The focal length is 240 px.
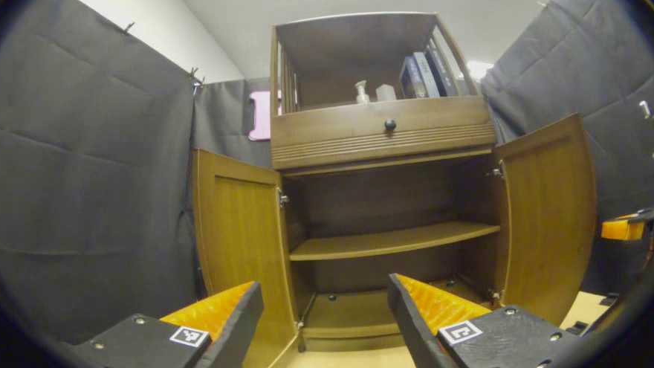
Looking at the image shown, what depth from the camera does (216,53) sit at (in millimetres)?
2306

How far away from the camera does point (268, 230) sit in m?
0.49

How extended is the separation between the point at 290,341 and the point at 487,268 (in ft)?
1.91

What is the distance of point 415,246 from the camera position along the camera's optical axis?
51.6cm

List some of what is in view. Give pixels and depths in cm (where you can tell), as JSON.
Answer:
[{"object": "inner shelf", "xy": [392, 240]}, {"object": "dark knob", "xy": [389, 124], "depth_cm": 53.2}, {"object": "shoe cabinet", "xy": [384, 190], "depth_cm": 86.2}]

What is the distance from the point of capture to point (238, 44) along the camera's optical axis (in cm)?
247.4

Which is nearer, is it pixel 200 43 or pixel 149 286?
pixel 149 286

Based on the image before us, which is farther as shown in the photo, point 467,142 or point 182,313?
point 467,142

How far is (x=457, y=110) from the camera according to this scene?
0.53m

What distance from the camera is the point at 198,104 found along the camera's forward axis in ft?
4.20

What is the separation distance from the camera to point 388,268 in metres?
0.83

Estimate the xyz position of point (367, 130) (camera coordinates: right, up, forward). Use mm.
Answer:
(99, 145, 554)

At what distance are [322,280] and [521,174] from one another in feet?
2.59

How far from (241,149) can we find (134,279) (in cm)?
95.4

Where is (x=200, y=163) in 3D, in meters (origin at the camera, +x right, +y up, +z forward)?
(-0.172, 0.029, 0.289)

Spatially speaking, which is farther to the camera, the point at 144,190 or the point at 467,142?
the point at 144,190

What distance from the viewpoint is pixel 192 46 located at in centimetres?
179.6

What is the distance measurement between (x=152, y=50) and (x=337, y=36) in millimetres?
1056
